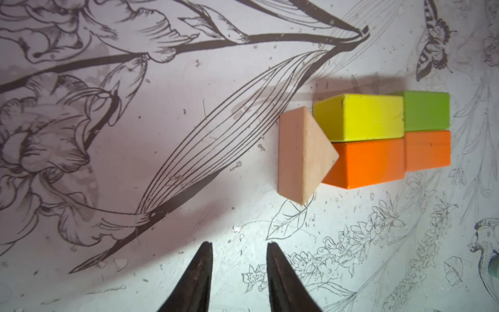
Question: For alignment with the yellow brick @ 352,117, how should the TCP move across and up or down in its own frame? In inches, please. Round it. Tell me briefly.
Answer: Go 3 inches to the right and 2 inches up.

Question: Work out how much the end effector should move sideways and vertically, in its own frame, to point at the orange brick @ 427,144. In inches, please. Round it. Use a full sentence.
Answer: It's 6 inches to the right and 1 inch up in the gripper's frame.

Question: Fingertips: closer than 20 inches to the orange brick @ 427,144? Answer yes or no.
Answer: yes

